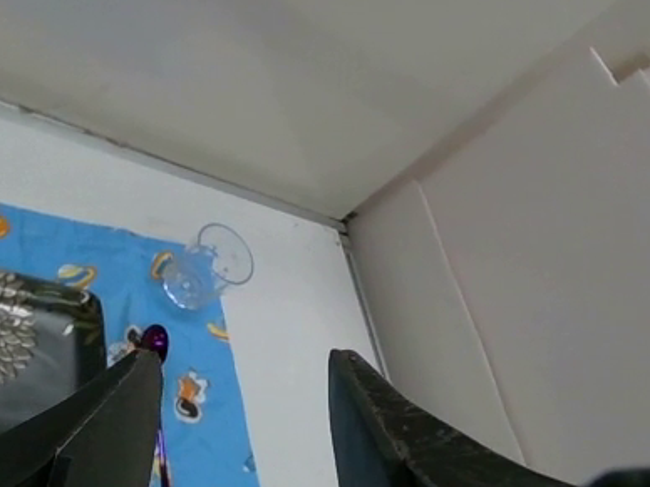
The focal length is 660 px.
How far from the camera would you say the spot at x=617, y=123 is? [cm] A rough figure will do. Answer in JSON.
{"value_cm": 94}
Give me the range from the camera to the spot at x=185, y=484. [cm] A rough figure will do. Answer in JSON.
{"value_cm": 67}
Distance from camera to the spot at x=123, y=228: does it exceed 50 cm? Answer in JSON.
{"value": true}
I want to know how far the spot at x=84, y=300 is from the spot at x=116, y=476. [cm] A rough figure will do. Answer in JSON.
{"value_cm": 61}
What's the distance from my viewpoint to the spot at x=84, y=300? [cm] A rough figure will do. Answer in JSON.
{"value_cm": 67}
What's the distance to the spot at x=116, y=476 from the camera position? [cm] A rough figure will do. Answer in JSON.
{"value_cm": 10}
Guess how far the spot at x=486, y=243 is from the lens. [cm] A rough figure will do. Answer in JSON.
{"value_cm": 104}
